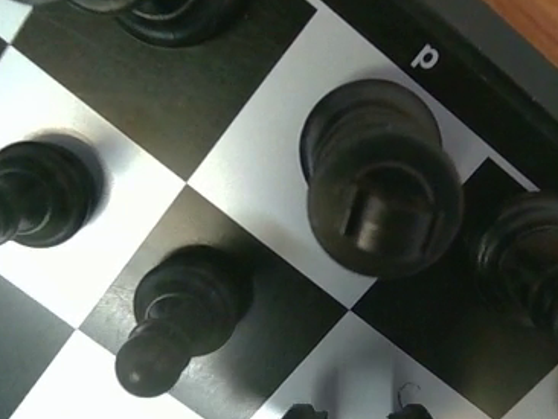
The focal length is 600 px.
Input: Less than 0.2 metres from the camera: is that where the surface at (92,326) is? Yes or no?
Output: yes
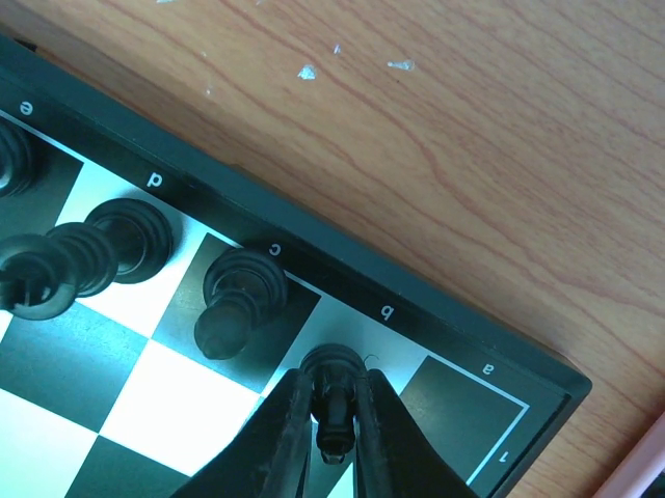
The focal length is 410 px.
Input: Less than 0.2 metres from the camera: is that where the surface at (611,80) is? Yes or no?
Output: yes
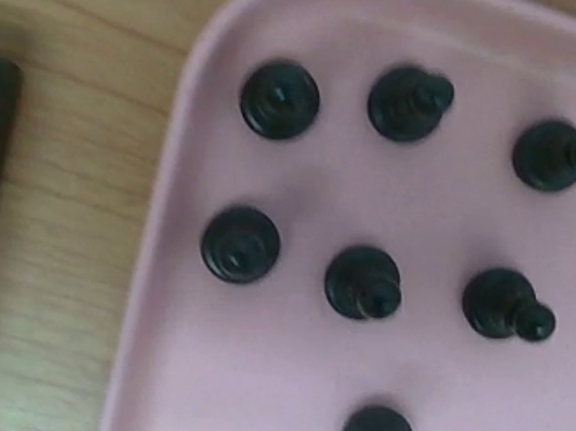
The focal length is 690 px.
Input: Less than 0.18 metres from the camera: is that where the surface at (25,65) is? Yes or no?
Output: yes
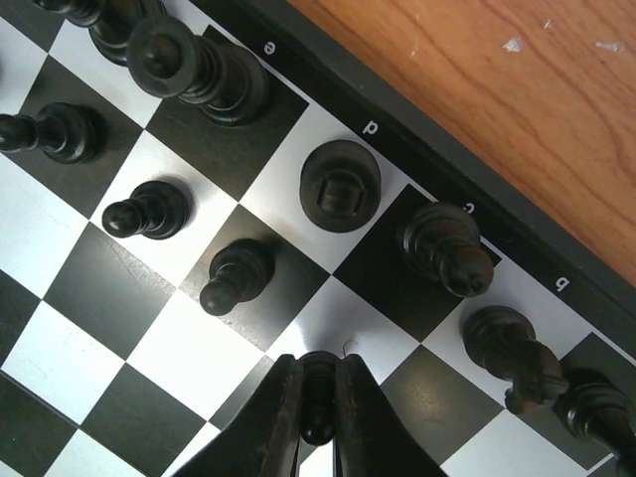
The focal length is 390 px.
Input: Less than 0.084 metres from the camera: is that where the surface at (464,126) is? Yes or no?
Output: no
